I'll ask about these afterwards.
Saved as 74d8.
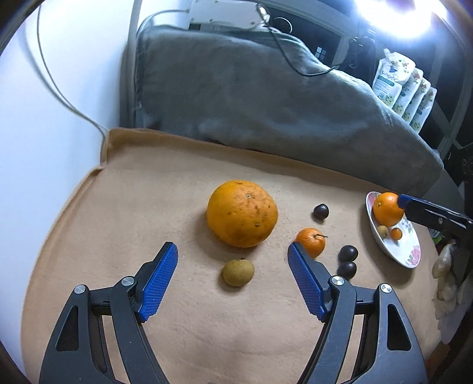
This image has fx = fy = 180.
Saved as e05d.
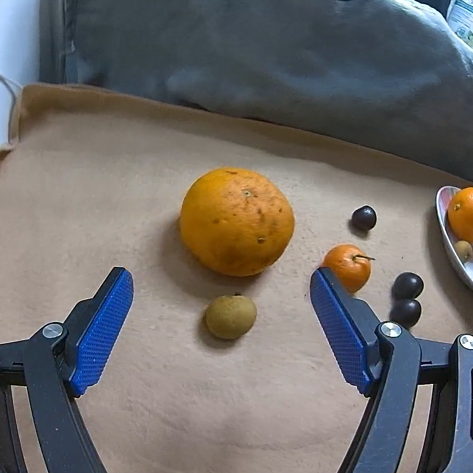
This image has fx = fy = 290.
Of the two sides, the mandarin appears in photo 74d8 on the right.
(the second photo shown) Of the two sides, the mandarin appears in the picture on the right.
